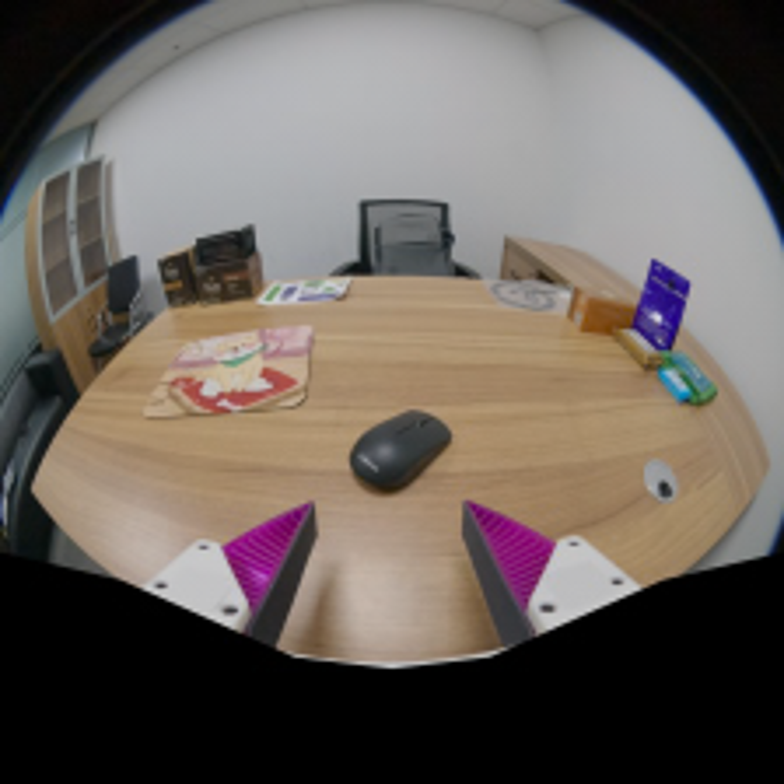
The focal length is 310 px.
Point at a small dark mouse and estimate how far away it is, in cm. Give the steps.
Position in the image: (397, 449)
Edge pixels: (378, 427), (423, 472)
Size in pixels = √((423 − 378)² + (472 − 427)²) = 64 px
True size ≈ 5.9 cm
Distance from the camera = focal length × true size / size in pixels = 310 × 5.9 / 64 = 28.6 cm
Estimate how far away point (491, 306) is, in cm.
58.6
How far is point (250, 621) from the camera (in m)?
0.060
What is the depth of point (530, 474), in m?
0.278
